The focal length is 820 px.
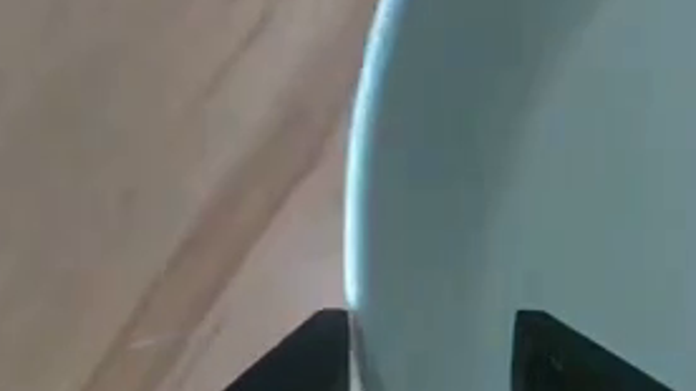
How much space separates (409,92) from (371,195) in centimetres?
1.6

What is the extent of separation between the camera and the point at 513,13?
0.420 feet

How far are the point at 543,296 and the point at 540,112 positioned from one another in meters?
0.031

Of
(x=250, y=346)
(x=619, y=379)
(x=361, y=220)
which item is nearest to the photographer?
(x=619, y=379)

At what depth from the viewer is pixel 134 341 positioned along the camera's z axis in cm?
12.8

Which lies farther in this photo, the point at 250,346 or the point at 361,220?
the point at 250,346

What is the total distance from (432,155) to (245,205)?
0.102 ft

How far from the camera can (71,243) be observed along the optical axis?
0.125m

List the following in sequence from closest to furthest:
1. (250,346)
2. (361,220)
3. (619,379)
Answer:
(619,379) < (361,220) < (250,346)

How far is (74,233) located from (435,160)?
56 mm

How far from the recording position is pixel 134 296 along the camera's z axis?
0.418ft

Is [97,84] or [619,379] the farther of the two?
[97,84]

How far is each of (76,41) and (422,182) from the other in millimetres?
56

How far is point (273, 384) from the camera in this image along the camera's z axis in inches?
3.18

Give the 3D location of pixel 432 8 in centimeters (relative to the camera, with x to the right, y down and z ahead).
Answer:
(1.2, -2.6, 11.3)

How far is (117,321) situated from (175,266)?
12 millimetres

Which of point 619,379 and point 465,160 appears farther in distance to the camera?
point 465,160

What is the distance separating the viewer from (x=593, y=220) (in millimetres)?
140

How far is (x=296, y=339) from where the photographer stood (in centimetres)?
9.3

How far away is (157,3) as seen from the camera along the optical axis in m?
0.126

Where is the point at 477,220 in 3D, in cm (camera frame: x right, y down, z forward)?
(2.1, 0.4, 13.2)

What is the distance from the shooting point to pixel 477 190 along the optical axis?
131 millimetres

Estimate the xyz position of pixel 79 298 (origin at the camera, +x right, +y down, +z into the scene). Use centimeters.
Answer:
(-4.1, 1.6, 12.5)
